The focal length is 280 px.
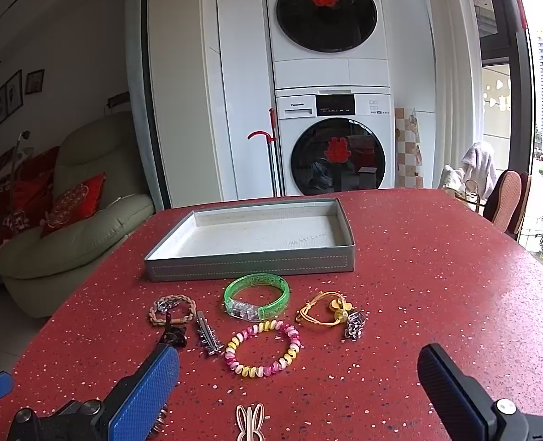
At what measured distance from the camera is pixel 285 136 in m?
1.411

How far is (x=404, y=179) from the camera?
1.469 m

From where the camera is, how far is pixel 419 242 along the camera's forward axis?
1.299 feet

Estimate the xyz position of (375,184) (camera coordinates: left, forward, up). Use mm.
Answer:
(-551, 1449, 207)

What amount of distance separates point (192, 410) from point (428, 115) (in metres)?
1.778

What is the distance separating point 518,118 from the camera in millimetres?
807

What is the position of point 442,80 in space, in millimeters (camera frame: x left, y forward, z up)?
(-798, 1077, 725)

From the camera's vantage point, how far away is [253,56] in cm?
130.3

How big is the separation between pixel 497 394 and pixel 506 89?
1.520m

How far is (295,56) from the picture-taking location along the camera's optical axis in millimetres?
1261

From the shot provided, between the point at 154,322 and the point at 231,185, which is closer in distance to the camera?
the point at 154,322

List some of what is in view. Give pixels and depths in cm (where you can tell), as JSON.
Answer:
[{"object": "pale rabbit-shaped clip", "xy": [250, 432], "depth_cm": 15.7}, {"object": "braided tan bracelet", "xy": [172, 311]}, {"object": "grey tray", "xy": [250, 265], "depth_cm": 35.5}, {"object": "small silver charm", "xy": [355, 324], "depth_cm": 24.6}, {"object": "pink-and-yellow beaded bracelet", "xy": [264, 350]}, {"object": "spiky silver barrette", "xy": [208, 333], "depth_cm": 26.0}]

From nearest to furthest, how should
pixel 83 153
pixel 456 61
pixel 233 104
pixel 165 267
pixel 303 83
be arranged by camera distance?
pixel 165 267 < pixel 456 61 < pixel 303 83 < pixel 233 104 < pixel 83 153

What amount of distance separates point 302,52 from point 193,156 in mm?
747

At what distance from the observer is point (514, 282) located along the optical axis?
26.1 centimetres

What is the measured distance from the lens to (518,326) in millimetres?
195

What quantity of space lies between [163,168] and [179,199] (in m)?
0.170

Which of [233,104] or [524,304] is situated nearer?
[524,304]
